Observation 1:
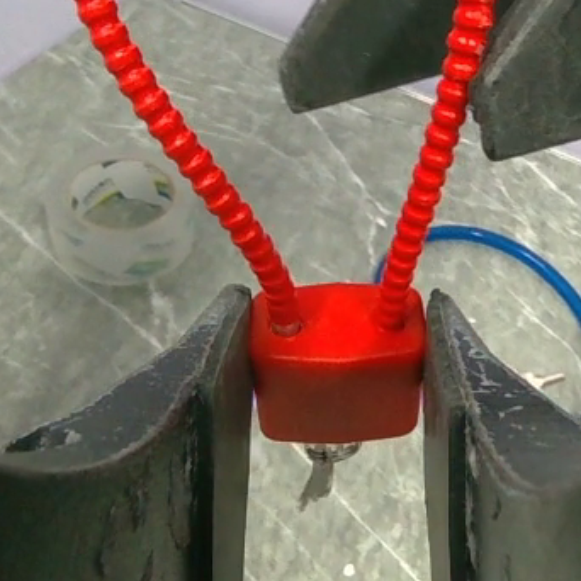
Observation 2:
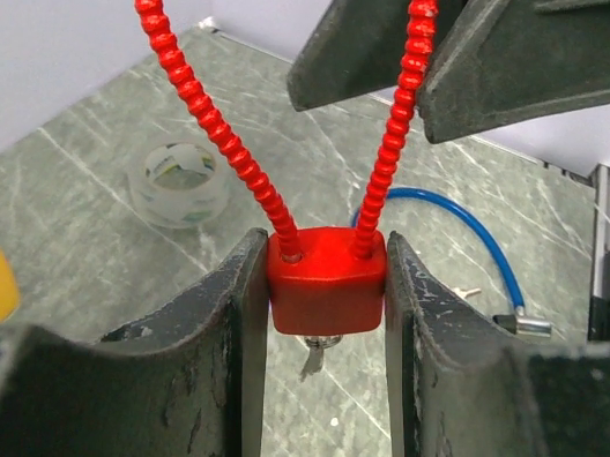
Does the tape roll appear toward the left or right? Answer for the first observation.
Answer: left
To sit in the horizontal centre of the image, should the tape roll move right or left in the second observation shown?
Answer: right
